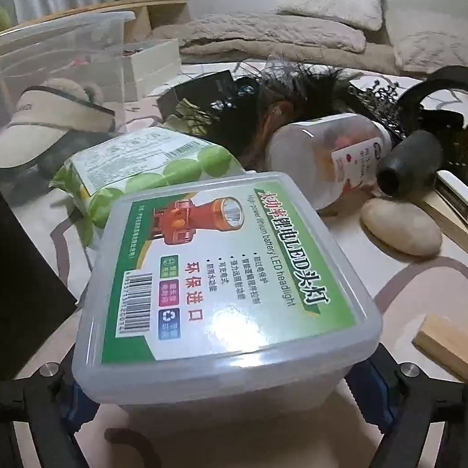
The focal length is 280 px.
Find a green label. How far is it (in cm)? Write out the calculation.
Location: (217, 271)
Edges: (111, 288), (323, 256)
Size in pixels = √((323 - 111)² + (288 - 256)²) = 214 px
Real size ≈ 6.8 cm
Distance from the camera = focal length · real size / size in pixels = 280 · 6.8 / 214 = 8.9 cm
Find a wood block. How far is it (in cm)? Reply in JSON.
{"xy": [438, 339], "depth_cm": 10.6}
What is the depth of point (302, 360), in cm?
6.2
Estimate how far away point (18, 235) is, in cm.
11.8
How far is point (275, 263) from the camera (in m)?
0.085
